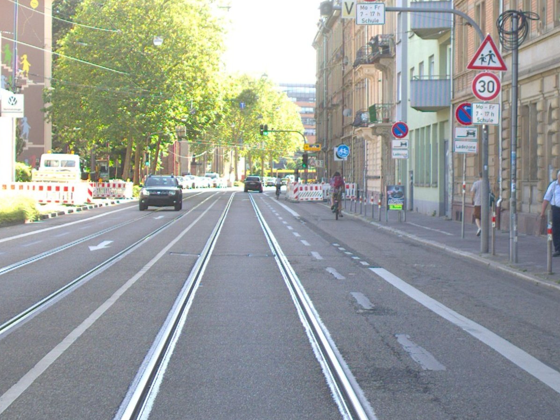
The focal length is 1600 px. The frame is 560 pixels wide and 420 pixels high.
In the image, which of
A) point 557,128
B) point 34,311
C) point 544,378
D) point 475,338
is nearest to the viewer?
point 544,378

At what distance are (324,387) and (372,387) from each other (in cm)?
38

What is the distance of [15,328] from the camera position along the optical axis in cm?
1577

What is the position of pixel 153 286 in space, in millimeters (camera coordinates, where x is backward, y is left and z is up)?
(-21665, 1705, -1031)

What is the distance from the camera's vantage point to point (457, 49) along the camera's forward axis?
198ft

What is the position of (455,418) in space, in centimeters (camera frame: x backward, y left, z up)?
(-1022, -112, -132)

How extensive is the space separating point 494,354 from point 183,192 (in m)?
57.6

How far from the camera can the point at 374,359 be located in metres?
13.4

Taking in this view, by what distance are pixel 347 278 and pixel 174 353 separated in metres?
10.7

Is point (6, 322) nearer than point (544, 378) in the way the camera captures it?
No

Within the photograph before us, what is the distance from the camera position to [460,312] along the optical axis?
18.7 metres

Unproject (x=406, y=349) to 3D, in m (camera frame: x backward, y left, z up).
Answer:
(-14.29, -1.13, -1.23)

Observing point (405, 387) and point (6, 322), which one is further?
point (6, 322)

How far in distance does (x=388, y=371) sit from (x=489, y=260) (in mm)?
18224

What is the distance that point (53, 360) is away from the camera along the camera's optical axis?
42.3ft

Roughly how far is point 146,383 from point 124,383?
6.8 inches

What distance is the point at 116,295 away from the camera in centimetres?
1991

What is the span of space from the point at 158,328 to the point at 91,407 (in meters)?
5.30

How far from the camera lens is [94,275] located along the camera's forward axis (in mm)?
23939

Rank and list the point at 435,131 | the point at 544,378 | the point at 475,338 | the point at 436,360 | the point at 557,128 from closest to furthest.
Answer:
the point at 544,378
the point at 436,360
the point at 475,338
the point at 557,128
the point at 435,131

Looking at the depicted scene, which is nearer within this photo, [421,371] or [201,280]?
[421,371]

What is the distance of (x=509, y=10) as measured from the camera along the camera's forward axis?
155 ft

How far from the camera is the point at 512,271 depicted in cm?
2761
